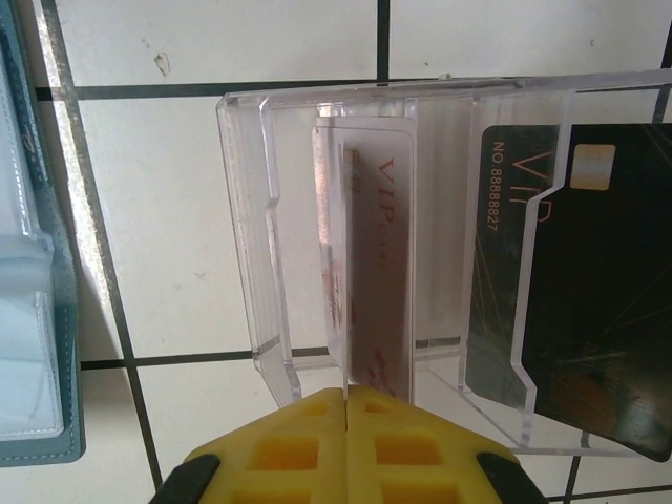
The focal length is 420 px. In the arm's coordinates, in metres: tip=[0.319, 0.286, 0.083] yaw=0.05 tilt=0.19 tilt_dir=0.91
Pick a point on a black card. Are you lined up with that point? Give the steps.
Black card: pixel (588, 295)
Going straight down, the gripper lands at: (319, 292)
Offset right in the picture ≈ 0.066 m
Offset up in the picture ≈ 0.017 m
Picture right, in the arm's axes = (cos(yaw), sin(yaw)) = (cos(0.05), sin(0.05)) = (0.999, 0.050)
Picture up, in the arm's axes = (-sin(yaw), cos(yaw)) = (-0.050, 0.999)
Move = offset right × picture right + offset up × picture up = 0.066 × (0.999, 0.050) + 0.017 × (-0.050, 0.999) = (0.065, 0.020) m
New position = tip + move = (0.319, 0.286) + (0.065, 0.020) = (0.384, 0.306) m
Distance to move = √(0.065² + 0.020²) = 0.068 m
Lined up (within 0.02 m)? 0.068 ≥ 0.02, so no
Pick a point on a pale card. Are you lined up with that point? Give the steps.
Pale card: pixel (378, 253)
Going straight down, the gripper lands at: (319, 292)
Offset right in the picture ≈ 0.010 m
Offset up in the picture ≈ 0.033 m
Picture right, in the arm's axes = (cos(yaw), sin(yaw)) = (cos(0.05), sin(0.05)) = (0.999, 0.050)
Picture up, in the arm's axes = (-sin(yaw), cos(yaw)) = (-0.050, 0.999)
Move = offset right × picture right + offset up × picture up = 0.010 × (0.999, 0.050) + 0.033 × (-0.050, 0.999) = (0.008, 0.033) m
New position = tip + move = (0.319, 0.286) + (0.008, 0.033) = (0.327, 0.319) m
Distance to move = √(0.008² + 0.033²) = 0.034 m
Lined up (within 0.02 m)? 0.034 ≥ 0.02, so no
